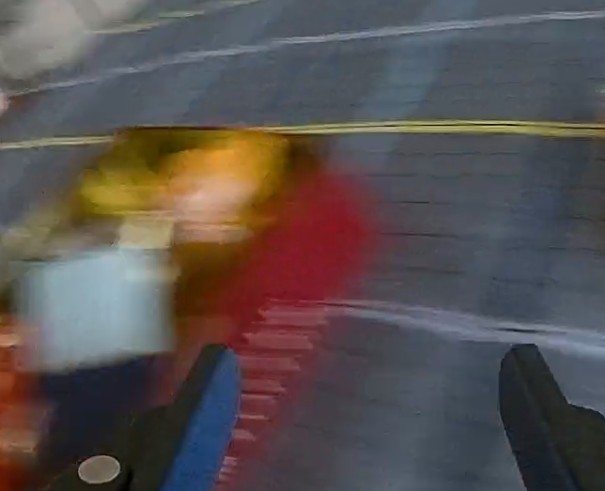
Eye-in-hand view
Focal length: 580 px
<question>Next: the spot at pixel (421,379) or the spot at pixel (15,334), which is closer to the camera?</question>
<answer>spot at pixel (421,379)</answer>
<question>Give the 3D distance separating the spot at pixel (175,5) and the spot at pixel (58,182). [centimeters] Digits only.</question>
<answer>32.0</answer>
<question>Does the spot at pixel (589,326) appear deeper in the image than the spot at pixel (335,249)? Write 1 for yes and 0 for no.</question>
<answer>0</answer>
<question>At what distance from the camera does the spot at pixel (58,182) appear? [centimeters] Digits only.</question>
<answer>45.3</answer>
